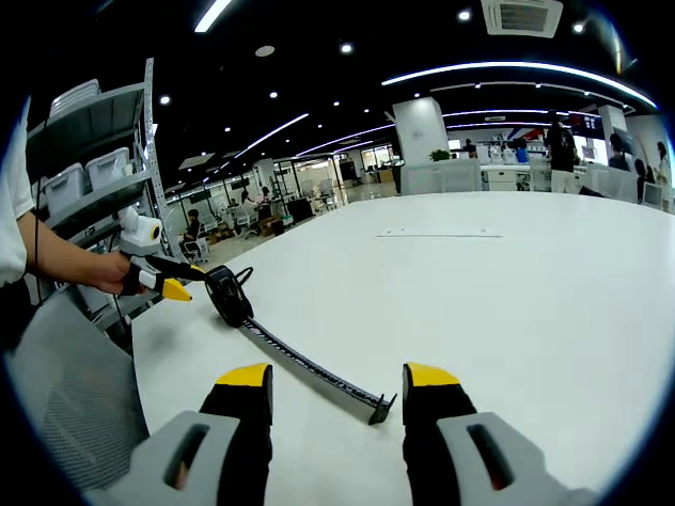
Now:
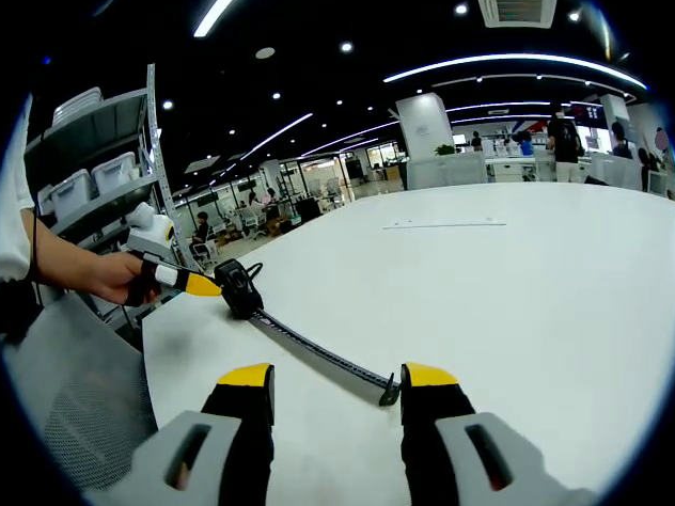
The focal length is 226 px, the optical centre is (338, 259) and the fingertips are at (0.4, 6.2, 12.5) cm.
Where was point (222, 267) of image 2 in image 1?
[212, 274]
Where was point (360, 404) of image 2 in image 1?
[351, 420]
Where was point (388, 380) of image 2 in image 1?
[378, 398]
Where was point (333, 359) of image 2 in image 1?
[323, 375]
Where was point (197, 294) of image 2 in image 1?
[182, 299]
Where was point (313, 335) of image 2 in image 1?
[303, 348]
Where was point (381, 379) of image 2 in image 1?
[371, 397]
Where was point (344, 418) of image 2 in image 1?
[335, 434]
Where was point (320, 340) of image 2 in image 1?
[310, 353]
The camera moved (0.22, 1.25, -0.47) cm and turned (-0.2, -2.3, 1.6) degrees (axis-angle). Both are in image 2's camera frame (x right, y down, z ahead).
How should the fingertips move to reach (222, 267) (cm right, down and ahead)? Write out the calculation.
Match in image 1: (212, 274)
Lens distortion: too large to triangulate
Estimated depth ~ 31.4 cm
Right of the camera ~ -17.8 cm
Down from the camera ~ 1.2 cm
Offset = (right, down, depth) - fingertips = (-17.8, 1.2, 31.4) - (0.4, 6.2, 12.5) = (-18.2, -5.0, 18.9) cm
Between the fingers? no
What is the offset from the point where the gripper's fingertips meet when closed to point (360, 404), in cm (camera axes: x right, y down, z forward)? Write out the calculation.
Match in image 1: (351, 420)
Lens distortion: too large to triangulate
Estimated depth ~ 14.5 cm
Right of the camera ~ 1.6 cm
Down from the camera ~ 10.9 cm
Offset = (right, down, depth) - fingertips = (1.6, 10.9, 14.5) - (0.4, 6.2, 12.5) = (1.2, 4.7, 2.0) cm
Between the fingers? no
